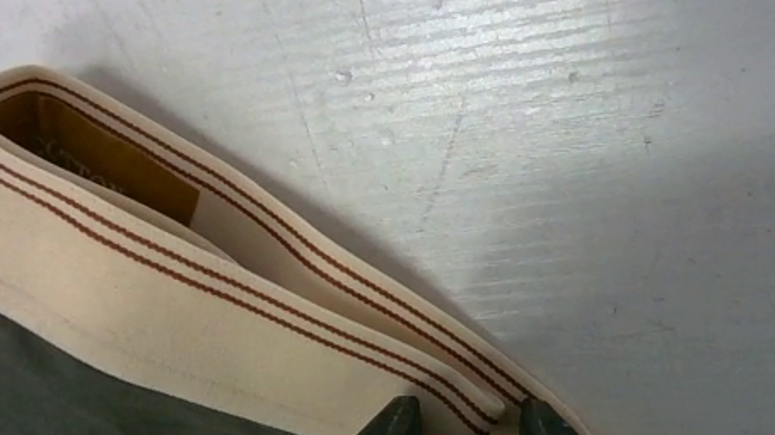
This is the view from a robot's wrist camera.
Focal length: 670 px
left or right of the jaws: the underwear near (x=84, y=425)
Answer: left
Does the ray from the fingers go within 4 centimeters of the small brown tag near (x=96, y=147)? (Y/N)
Answer: N
Advance the TCP 8 centimeters along its approach direction: would it remain short of the small brown tag near (x=96, y=147)? (Y/N)
Answer: N
What is the remaining forward travel for the fingers to reach the underwear near (x=84, y=425) in centimeters?
Answer: around 1.8 centimeters
